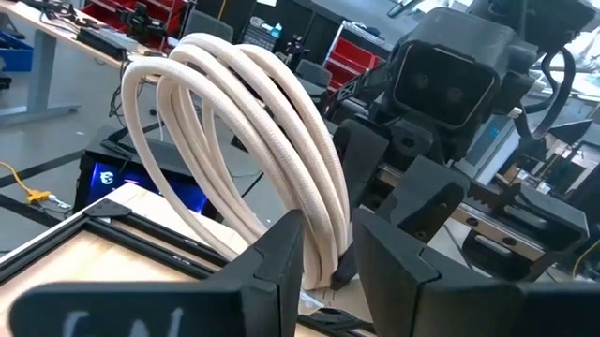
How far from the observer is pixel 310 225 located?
11.1 cm

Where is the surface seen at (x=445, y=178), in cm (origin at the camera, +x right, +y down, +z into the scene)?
(7.1, 0.3, 15.0)

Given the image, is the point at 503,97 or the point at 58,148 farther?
the point at 58,148

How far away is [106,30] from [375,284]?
2422 millimetres

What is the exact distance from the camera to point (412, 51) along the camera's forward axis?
0.149m

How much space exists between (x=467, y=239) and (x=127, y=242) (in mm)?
577

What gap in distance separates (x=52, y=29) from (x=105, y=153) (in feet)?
3.880

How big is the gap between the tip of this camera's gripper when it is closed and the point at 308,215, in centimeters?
0.8

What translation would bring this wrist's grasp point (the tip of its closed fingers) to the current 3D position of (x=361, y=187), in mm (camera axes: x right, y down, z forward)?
(20, -11, 45)

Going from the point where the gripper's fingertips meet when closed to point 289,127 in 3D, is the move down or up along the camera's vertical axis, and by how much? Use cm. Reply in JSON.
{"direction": "up", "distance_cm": 3.4}

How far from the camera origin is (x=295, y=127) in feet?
0.346

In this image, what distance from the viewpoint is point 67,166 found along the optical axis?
1.978 m

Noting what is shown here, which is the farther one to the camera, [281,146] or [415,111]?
[415,111]

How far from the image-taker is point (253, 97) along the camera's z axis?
0.342 ft

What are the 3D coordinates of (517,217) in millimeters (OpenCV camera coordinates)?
(116, 25, 162)

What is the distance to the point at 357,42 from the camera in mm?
4334

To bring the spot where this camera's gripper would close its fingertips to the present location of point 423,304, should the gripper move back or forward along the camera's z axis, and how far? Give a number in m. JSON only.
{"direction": "back", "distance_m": 0.051}

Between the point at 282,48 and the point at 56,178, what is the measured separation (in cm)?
351.8

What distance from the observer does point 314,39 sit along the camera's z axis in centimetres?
441.6

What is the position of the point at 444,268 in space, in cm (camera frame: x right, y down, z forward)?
(3.0, 2.1, 6.4)

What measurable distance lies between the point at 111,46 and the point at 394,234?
6.876 feet

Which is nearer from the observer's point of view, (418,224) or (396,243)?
(396,243)

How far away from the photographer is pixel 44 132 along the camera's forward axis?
7.161ft

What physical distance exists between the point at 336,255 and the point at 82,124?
3017 millimetres

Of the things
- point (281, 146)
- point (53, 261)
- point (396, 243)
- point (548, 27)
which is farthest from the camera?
point (53, 261)

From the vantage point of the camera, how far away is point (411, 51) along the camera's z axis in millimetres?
149

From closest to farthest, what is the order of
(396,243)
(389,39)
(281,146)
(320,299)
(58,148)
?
(396,243)
(281,146)
(320,299)
(58,148)
(389,39)
